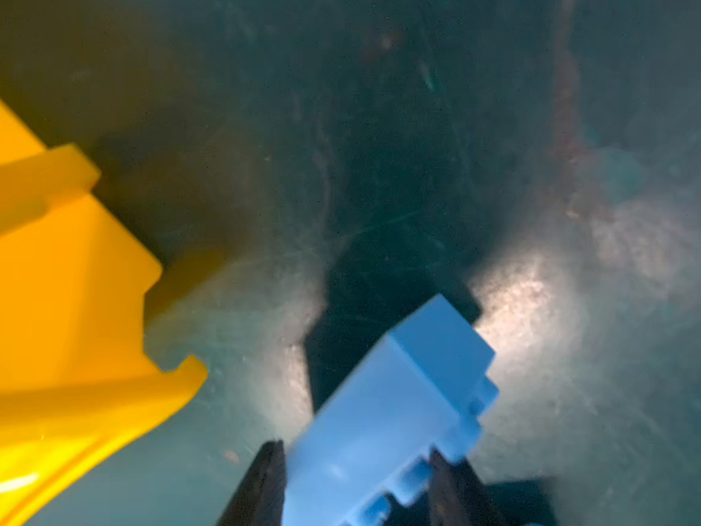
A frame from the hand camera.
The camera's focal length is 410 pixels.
offset fingertips→the blue brick at column 389, row 426, gripper frame, all three axes
Answer in m. No need to be exact. Reply in plain English.

Shift 0.01 m right, 0.01 m up and 0.00 m forward.

